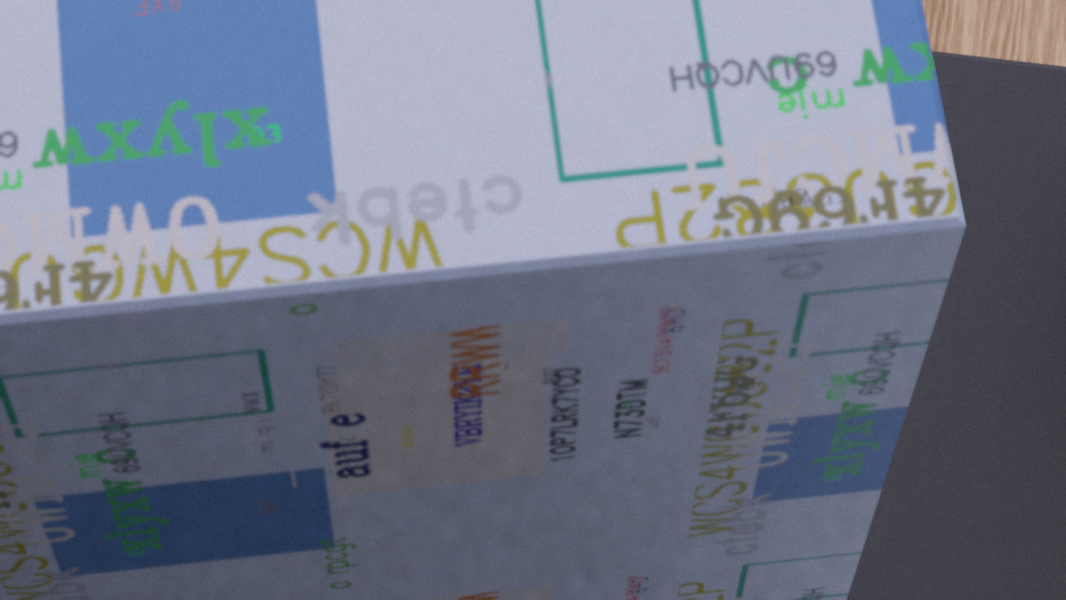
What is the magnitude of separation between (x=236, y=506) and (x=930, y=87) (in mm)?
95

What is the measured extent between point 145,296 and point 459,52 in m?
0.040

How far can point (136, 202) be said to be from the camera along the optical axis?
30.4 centimetres

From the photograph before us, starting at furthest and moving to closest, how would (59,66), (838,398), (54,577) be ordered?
(54,577), (838,398), (59,66)

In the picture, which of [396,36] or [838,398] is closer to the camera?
[396,36]

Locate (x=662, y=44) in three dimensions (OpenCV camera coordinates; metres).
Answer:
(0.013, -0.026, 0.312)

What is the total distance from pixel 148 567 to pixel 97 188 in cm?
7.4

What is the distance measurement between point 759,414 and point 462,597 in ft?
0.201

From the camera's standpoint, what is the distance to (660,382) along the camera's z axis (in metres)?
0.332

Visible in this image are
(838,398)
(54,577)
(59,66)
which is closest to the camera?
(59,66)

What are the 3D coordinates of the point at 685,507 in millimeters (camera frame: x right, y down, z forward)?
(18, 25, 368)

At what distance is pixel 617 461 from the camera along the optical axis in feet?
1.153

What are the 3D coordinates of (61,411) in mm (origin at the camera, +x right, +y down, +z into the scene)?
(-49, 11, 320)

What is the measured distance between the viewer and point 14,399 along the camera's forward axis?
316 mm

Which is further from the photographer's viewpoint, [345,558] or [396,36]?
[345,558]

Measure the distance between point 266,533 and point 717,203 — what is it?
0.270ft

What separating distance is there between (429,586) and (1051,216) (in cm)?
20.5

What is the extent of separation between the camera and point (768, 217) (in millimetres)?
304

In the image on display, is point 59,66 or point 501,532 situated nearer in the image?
point 59,66

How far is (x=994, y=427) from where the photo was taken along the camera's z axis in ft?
1.753

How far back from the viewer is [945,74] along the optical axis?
0.563 m

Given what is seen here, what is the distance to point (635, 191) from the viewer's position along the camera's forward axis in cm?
30.5

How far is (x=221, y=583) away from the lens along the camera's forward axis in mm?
373
